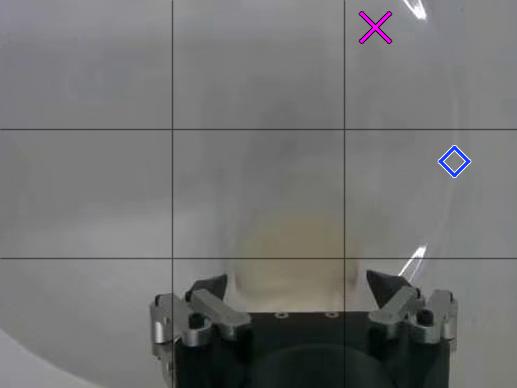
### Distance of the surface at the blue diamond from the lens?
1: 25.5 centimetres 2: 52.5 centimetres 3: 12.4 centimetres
1

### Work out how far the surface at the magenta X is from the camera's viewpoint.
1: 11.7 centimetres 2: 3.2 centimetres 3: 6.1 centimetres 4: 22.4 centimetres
4

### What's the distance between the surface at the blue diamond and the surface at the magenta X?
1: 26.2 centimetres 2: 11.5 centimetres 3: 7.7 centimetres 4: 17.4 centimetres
2

